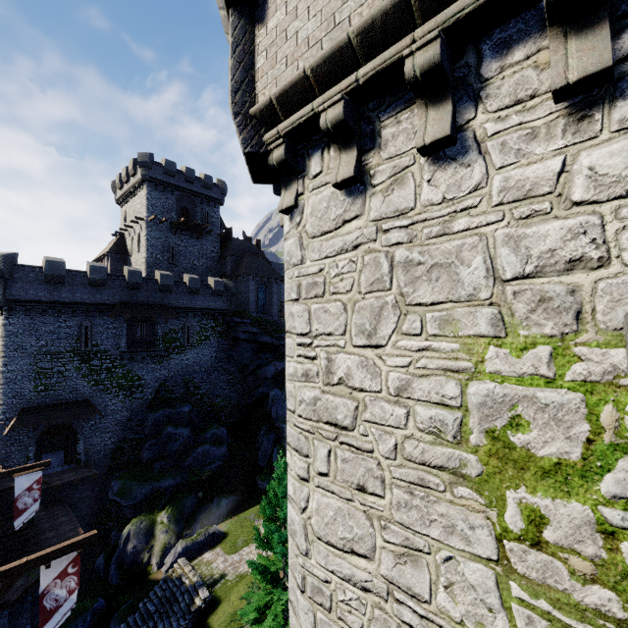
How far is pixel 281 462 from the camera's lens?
14.5 m

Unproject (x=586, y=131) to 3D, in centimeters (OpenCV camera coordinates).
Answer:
(190, -127, 219)

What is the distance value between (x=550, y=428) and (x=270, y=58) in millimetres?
5000

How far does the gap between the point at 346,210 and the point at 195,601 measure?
909 inches

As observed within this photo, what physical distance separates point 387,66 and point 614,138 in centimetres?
197

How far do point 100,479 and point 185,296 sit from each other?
18.6m

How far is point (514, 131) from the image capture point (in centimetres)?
248

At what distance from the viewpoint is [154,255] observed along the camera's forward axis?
125 feet

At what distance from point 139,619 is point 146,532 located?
22.1 feet

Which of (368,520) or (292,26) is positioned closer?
(368,520)

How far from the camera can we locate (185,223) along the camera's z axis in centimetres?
4003

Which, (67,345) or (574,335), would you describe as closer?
(574,335)

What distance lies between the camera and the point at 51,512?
78.7 ft

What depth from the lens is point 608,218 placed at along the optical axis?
2.10 meters

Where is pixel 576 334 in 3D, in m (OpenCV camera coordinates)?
(1.83, 0.14, 2.19)

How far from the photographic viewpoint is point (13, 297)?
24.4 m

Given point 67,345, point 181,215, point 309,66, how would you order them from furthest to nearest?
point 181,215, point 67,345, point 309,66

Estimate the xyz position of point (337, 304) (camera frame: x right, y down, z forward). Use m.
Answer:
(0.27, -0.11, 3.65)

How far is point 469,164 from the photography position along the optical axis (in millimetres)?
2705

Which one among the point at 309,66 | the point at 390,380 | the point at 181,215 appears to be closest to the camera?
the point at 390,380

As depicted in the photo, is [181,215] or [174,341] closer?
[174,341]

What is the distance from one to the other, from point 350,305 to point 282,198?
187cm

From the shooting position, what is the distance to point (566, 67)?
85.1 inches
